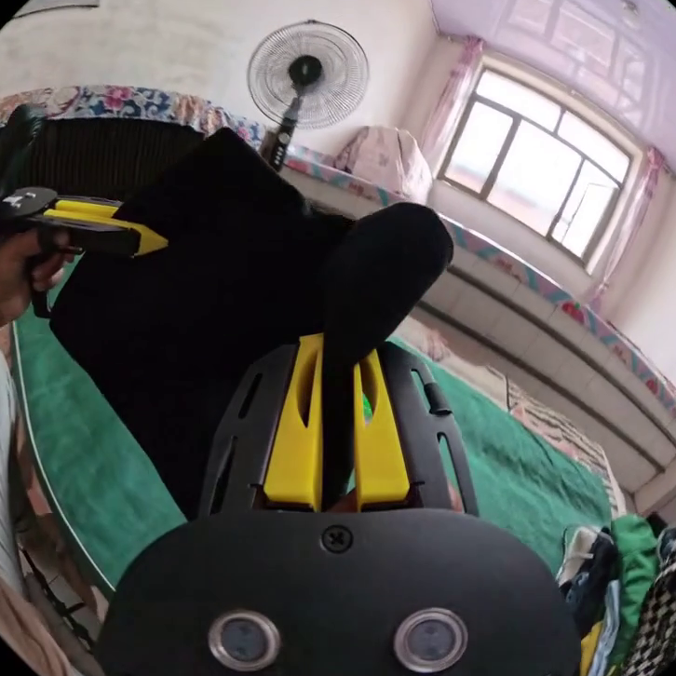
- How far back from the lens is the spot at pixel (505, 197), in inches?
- approximately 120.2 in
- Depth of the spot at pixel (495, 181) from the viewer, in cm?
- approximately 302.7 cm
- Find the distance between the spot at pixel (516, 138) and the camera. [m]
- approximately 2.652 m
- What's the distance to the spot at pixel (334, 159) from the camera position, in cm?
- approximately 237.7 cm
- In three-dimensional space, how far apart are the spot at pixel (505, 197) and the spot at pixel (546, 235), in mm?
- approximately 814 mm
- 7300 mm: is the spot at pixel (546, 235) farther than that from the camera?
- no
